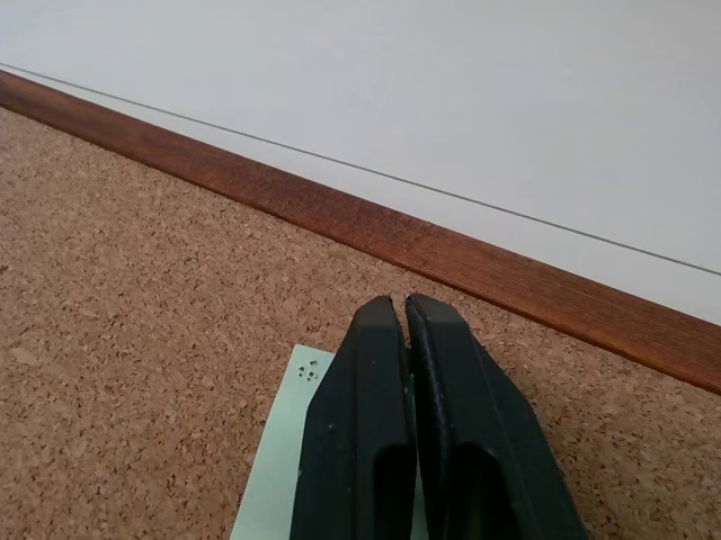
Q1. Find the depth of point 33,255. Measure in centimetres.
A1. 13.7 cm

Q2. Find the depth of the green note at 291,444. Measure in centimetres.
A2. 9.9 cm

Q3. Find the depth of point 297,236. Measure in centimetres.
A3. 13.9 cm

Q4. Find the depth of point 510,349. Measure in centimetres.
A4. 11.2 cm

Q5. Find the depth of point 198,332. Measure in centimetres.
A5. 11.8 cm

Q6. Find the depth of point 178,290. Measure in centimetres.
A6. 12.7 cm

